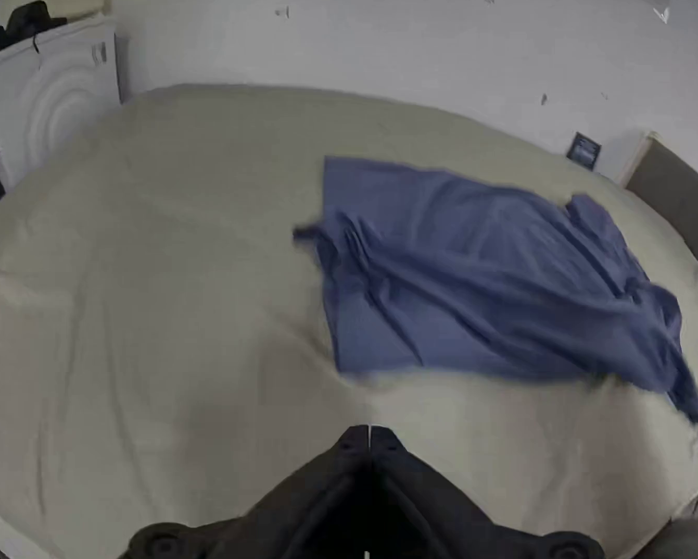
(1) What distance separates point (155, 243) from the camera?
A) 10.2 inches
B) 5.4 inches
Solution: A
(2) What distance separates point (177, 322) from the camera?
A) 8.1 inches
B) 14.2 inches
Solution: A
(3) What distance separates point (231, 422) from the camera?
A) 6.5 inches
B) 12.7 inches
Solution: A
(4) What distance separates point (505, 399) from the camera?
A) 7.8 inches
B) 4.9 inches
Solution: A
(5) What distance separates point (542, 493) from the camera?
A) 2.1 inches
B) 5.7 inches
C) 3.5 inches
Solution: B
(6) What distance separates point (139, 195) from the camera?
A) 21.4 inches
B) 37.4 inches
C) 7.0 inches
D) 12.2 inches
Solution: D
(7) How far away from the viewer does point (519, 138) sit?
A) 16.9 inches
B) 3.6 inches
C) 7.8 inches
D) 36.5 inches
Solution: D
